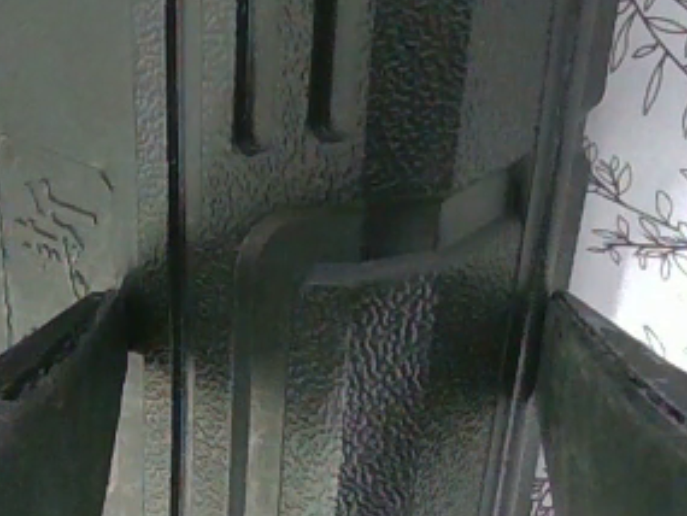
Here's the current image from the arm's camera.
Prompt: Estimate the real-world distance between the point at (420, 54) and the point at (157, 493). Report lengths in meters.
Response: ~0.087 meters

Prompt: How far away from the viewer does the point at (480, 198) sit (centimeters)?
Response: ~11.9 centimeters

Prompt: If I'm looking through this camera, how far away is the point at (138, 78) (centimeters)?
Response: ~12.5 centimeters

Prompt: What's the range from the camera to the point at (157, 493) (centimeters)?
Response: ~15.3 centimeters

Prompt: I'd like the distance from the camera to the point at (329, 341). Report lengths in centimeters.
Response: ~11.9 centimeters

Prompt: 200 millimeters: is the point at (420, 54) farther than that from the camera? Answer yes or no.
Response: No

